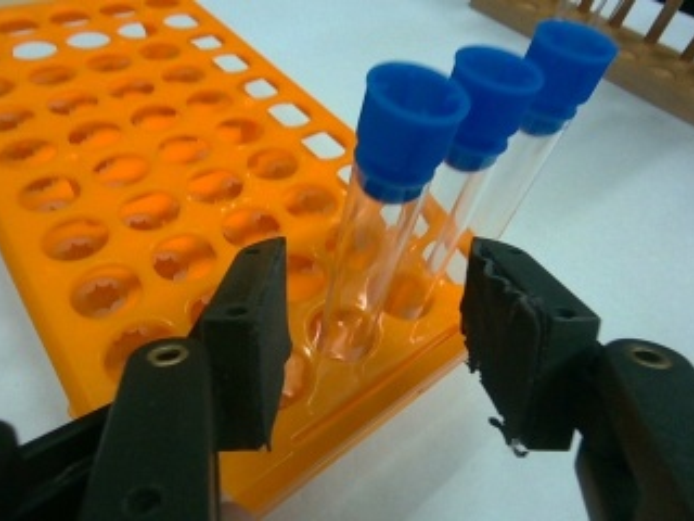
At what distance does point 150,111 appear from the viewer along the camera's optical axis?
7.06 inches

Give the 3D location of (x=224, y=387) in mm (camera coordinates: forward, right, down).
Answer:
(74, -20, 20)

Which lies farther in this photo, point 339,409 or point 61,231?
point 61,231

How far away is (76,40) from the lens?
21.5cm

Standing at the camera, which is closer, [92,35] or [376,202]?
[376,202]

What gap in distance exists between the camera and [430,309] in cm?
13.5

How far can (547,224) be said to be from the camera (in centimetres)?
24.1

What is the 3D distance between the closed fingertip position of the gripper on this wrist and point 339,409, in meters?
0.029

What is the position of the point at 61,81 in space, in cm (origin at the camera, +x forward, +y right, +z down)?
(18.9, -11.7, -7.3)

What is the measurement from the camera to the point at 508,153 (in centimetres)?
11.0

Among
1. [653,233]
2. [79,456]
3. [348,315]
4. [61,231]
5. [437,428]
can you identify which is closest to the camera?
[79,456]

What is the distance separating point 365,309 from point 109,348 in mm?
64

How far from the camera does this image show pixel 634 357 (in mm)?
68

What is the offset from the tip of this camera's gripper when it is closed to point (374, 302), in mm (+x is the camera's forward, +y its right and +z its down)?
(-6, 0, 2)

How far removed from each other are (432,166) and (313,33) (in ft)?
1.001

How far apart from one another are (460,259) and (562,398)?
0.223ft

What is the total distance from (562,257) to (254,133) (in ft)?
0.503

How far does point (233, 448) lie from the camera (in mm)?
78

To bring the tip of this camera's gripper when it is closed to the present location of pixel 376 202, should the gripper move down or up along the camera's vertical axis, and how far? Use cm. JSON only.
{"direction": "up", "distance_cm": 1.8}

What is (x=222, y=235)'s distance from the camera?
0.464ft

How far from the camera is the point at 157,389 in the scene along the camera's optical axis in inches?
2.47

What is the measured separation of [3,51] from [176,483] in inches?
8.60

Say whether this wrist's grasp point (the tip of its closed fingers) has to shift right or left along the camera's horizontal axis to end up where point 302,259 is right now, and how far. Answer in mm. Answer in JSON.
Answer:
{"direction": "left", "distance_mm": 20}

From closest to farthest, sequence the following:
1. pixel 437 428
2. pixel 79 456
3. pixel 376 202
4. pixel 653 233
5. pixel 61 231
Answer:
pixel 79 456 → pixel 376 202 → pixel 61 231 → pixel 437 428 → pixel 653 233

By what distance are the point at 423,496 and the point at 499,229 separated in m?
0.087

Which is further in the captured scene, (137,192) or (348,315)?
(137,192)

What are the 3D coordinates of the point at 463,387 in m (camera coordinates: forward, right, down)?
(0.175, 0.043, 0.047)
